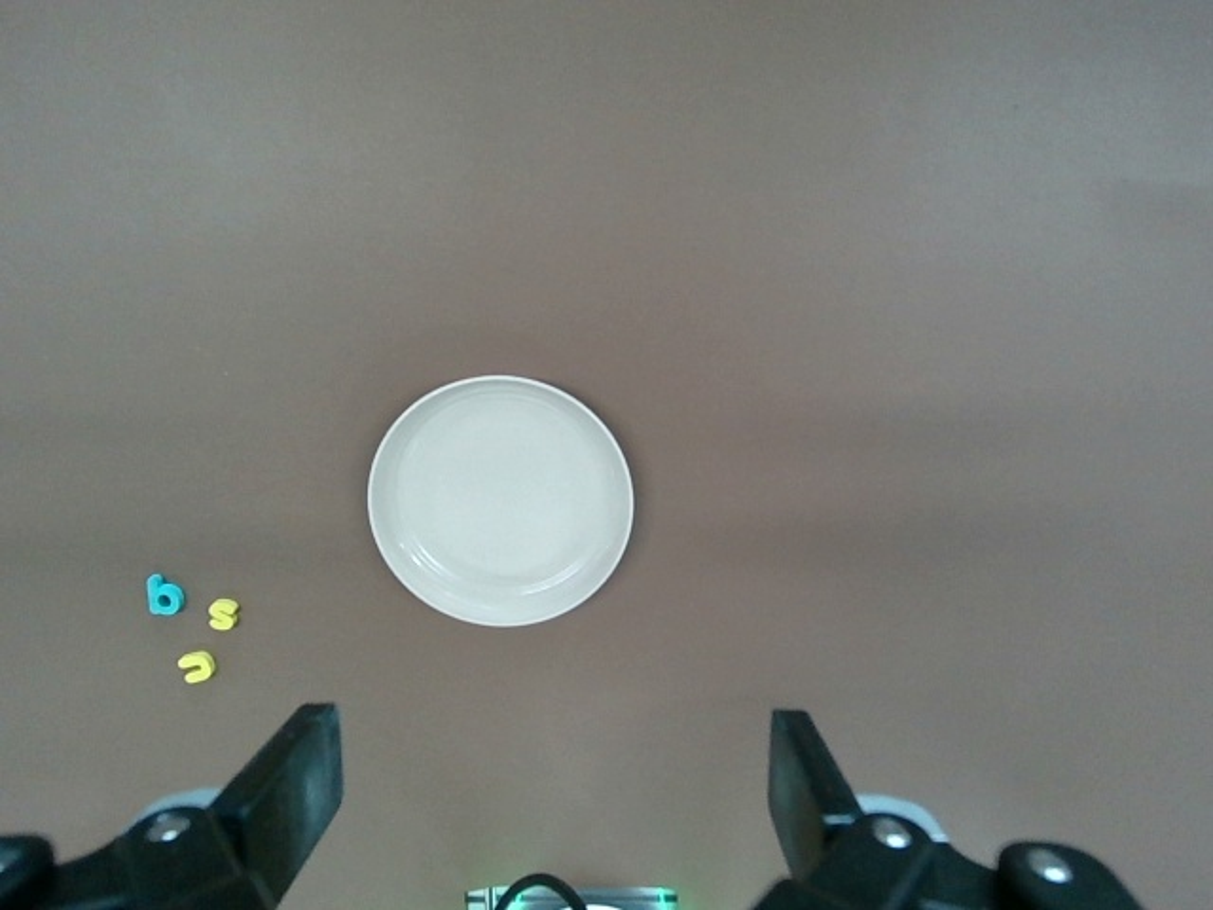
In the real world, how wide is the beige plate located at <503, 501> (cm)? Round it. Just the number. 20
